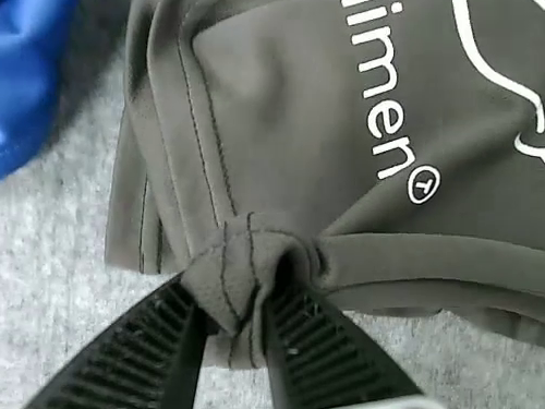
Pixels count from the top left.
The picture puts point (x=222, y=97) at a depth of 6.4 inches.
The picture puts point (x=183, y=279) at a depth of 4.6 inches.
The picture puts point (x=508, y=25) at a depth of 6.7 inches.
